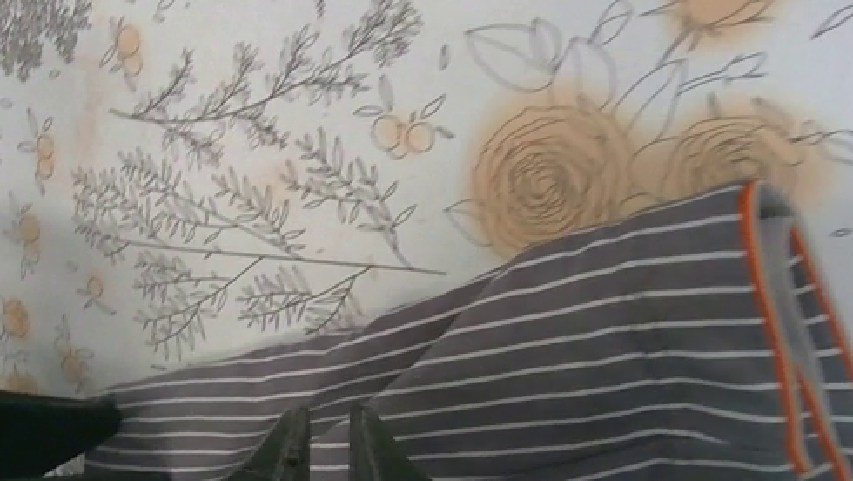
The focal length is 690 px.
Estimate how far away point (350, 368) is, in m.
0.21
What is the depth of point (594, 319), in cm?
16.9
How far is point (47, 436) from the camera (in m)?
0.25
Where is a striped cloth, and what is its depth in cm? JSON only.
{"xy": [644, 379], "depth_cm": 16.6}
